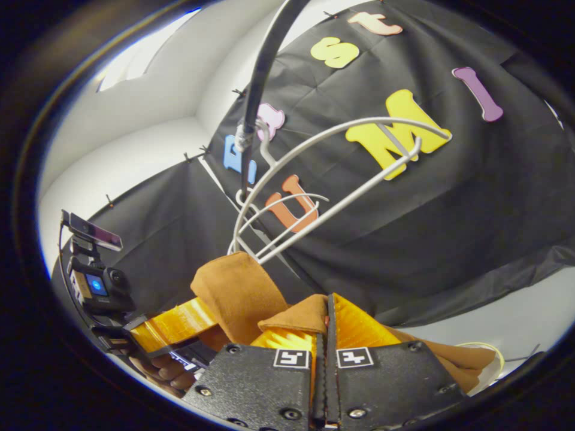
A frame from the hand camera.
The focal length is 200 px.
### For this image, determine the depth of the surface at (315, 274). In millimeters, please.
Measured from the camera, the surface at (315, 274) is 1119 millimeters away.

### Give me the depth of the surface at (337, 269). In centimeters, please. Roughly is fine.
From where the picture was taken, the surface at (337, 269) is about 100 centimeters away.

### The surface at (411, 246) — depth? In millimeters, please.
Seen from the camera, the surface at (411, 246) lies at a depth of 728 millimeters.

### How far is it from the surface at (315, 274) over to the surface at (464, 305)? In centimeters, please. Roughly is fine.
The surface at (315, 274) and the surface at (464, 305) sit about 105 centimeters from each other.

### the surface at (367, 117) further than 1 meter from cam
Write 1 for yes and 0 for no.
0

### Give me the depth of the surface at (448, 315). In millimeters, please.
The surface at (448, 315) appears at a camera distance of 754 millimeters.

